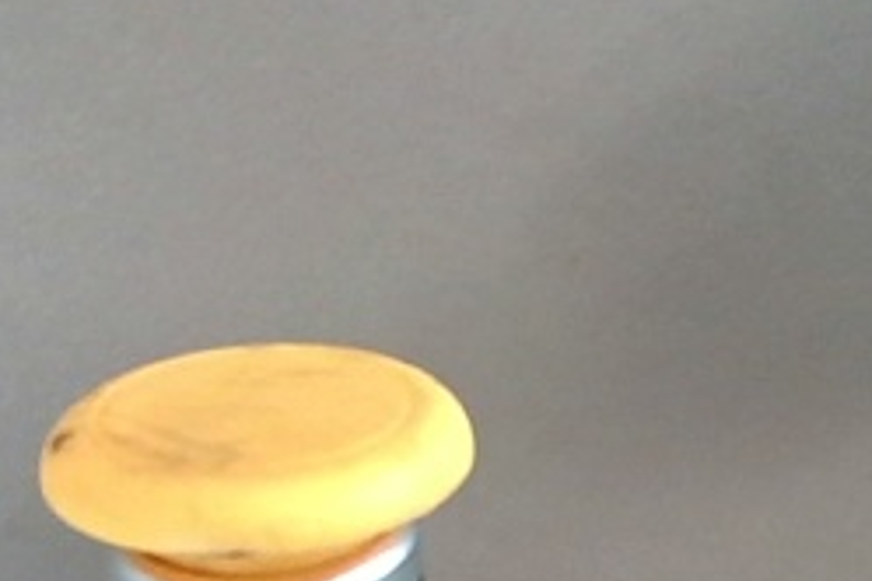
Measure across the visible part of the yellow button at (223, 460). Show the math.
Physical size ≈ 3.8 cm
Opposite edges: (43, 460), (471, 460)
Size in pixels = 471 − 43 = 428 px
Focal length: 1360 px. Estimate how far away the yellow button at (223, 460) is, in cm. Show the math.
Depth = focal length × physical size / size in pixels = 1360 × 3.8 / 428 = 12.1 cm
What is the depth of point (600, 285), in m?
0.245
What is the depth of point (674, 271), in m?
0.245
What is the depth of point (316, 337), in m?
0.247
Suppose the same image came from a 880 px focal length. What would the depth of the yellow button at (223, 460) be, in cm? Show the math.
Depth = focal length × physical size / size in pixels = 880 × 3.8 / 428 = 7.8 cm
